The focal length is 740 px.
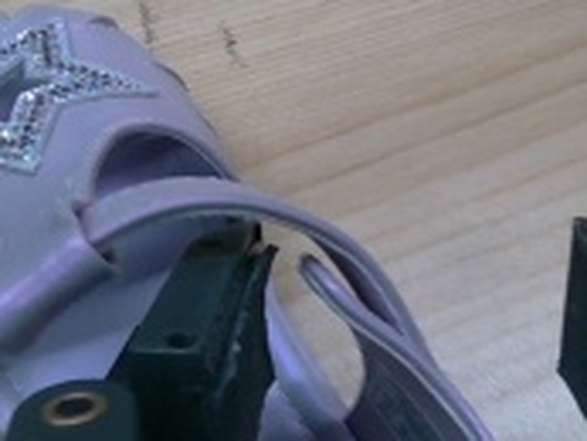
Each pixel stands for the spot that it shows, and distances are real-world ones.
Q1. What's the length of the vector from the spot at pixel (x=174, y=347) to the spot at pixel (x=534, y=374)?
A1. 3.8 inches

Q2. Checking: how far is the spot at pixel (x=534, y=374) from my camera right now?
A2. 5.8 inches

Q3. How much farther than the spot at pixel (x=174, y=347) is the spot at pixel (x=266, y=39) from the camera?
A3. 5.1 inches

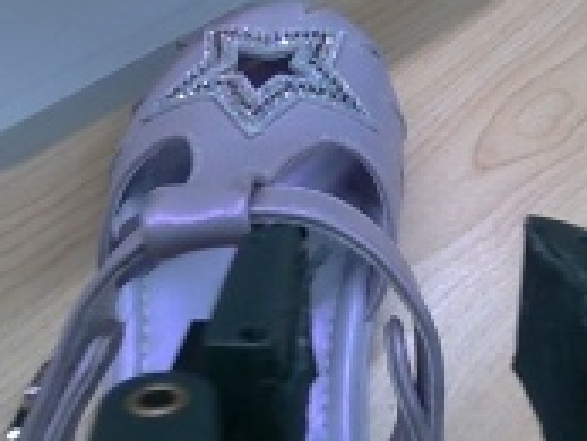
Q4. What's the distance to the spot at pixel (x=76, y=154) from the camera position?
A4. 8.2 inches

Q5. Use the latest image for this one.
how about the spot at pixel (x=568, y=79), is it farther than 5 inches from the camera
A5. yes

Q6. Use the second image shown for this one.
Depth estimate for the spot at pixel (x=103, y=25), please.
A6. 8.9 inches

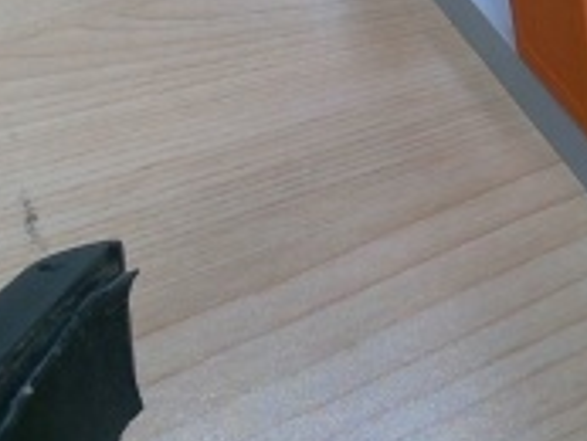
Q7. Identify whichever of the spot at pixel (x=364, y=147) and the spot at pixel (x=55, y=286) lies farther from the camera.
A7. the spot at pixel (x=364, y=147)

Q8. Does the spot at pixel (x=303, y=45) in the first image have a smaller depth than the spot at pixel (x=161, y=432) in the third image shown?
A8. no

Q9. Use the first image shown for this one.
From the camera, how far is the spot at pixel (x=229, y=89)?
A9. 7.7 inches

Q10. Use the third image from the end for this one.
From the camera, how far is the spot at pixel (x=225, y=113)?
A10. 7.6 inches

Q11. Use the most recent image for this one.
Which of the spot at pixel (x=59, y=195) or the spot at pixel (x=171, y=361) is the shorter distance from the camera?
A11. the spot at pixel (x=171, y=361)

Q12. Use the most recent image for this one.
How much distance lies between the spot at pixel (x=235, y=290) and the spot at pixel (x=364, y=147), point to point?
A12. 2.0 inches

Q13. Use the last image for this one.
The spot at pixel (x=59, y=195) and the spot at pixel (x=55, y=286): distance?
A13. 4.2 inches

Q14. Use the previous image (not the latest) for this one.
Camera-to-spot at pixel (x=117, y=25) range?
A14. 8.9 inches

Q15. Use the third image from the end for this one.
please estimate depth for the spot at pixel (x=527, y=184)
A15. 6.6 inches

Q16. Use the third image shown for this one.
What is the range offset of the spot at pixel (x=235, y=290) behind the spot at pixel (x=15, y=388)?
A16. 3.8 inches

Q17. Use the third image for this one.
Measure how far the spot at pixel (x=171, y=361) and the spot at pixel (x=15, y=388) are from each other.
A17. 3.5 inches

